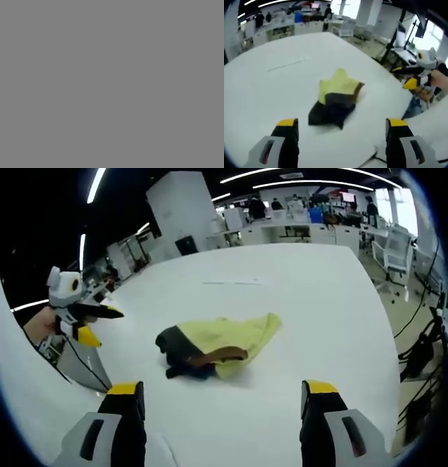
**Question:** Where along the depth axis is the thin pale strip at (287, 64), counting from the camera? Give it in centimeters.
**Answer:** The depth is 44.6 cm.

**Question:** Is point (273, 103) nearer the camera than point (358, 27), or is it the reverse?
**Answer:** Point (273, 103) sits closer.

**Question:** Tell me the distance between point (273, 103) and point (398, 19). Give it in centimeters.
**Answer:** Looks like 505.4 cm.

